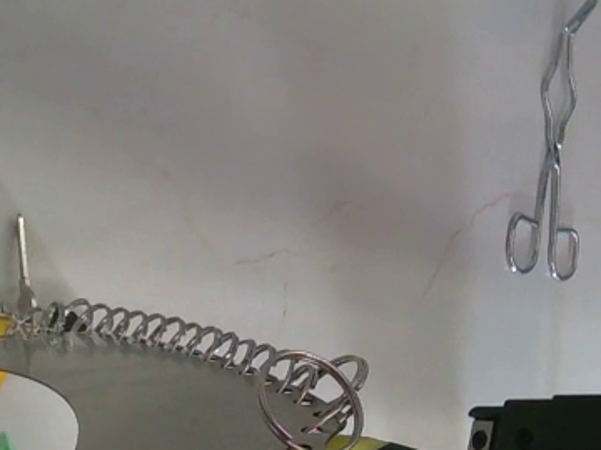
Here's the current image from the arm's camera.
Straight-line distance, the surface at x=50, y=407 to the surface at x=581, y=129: 513 millimeters.
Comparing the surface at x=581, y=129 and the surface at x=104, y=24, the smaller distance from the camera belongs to the surface at x=104, y=24.
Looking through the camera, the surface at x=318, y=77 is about 392 millimeters away.
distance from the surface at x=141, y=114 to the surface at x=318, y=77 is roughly 121 millimeters
